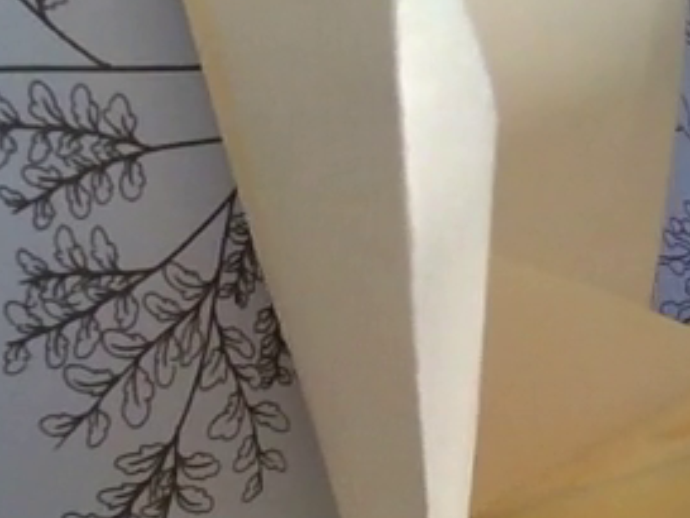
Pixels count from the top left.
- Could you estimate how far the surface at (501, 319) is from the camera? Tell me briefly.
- Depth: 97 millimeters.
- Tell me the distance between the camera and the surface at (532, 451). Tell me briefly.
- Depth: 98 millimeters.
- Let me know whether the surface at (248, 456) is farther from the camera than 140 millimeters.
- No
